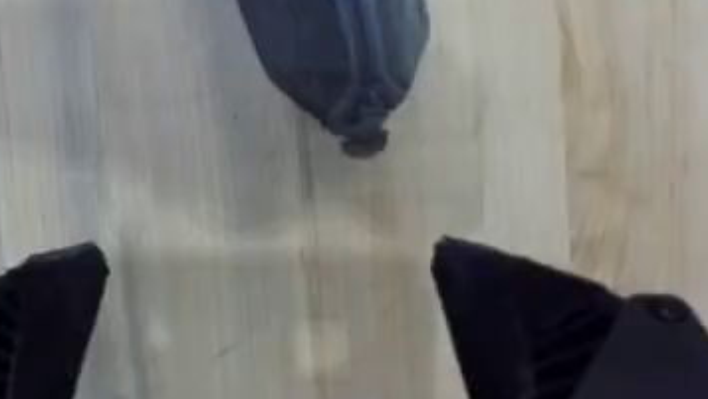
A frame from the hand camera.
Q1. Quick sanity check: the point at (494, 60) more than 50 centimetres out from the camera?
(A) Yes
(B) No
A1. (B)

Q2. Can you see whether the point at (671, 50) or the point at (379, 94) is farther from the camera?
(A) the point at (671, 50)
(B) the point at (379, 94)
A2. (A)

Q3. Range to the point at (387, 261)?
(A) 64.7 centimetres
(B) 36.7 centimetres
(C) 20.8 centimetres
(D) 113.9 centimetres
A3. (B)

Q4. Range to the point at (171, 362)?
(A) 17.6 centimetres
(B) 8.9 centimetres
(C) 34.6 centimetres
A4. (C)

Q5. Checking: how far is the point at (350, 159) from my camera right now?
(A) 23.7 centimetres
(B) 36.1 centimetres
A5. (B)

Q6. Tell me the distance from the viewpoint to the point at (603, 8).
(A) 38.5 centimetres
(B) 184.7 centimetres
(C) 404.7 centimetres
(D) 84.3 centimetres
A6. (A)

